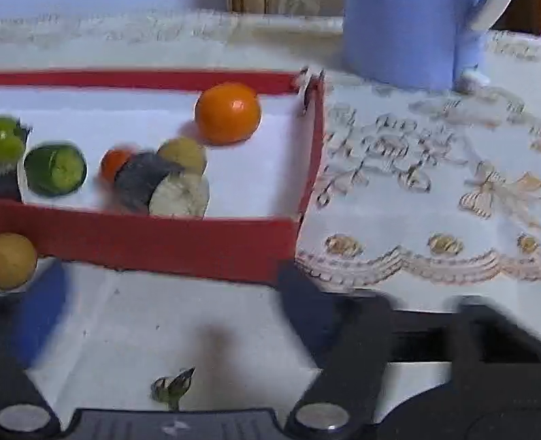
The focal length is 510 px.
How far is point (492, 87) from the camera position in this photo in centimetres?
45.2

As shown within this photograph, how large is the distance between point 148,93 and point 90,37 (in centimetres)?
27.7

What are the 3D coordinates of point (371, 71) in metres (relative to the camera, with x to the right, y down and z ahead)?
(0.097, -0.133, 0.453)

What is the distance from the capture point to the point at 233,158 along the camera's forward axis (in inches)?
12.48

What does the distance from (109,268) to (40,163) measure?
3.34 inches

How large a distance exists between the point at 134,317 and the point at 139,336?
0.012 m

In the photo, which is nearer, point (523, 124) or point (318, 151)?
point (318, 151)

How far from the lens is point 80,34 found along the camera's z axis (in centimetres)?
60.1

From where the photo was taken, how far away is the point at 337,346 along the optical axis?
8.1 cm

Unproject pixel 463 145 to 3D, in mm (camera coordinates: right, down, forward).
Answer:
(138, -48, 338)

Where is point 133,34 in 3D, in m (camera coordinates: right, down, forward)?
(-0.171, -0.236, 0.600)

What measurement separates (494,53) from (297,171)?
40.0 cm

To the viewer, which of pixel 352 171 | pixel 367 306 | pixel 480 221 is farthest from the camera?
pixel 352 171

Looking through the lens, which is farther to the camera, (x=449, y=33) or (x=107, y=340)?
(x=449, y=33)

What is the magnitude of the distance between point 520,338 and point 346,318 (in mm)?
33

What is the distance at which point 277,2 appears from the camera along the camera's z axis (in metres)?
0.922

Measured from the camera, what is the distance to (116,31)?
0.610m

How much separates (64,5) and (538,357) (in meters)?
1.109

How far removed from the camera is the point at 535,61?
528 millimetres

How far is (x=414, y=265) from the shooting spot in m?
0.234

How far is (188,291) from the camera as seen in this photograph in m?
0.217

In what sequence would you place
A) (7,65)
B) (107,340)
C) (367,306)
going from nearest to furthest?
1. (367,306)
2. (107,340)
3. (7,65)

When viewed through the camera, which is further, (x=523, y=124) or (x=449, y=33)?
(x=449, y=33)
